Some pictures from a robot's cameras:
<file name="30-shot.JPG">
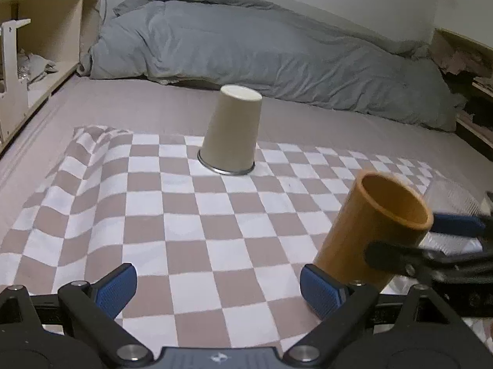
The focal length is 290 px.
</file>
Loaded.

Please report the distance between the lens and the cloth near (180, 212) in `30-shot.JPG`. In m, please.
0.310 meters
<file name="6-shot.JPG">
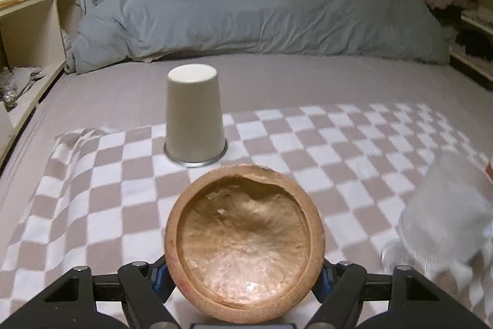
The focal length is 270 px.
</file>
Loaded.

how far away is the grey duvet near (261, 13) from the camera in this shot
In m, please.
0.819 meters
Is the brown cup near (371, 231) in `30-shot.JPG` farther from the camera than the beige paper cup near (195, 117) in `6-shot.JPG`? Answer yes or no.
No
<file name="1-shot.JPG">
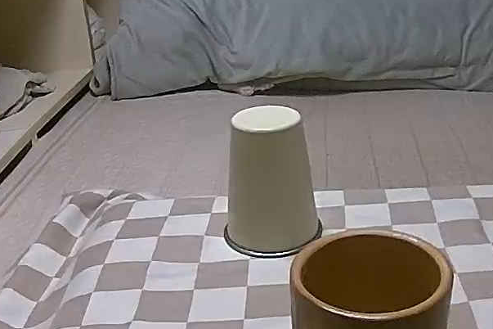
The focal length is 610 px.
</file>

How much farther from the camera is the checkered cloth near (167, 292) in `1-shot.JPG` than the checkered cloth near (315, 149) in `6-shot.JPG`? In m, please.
0.098 meters
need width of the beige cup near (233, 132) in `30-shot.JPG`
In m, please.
0.068 meters
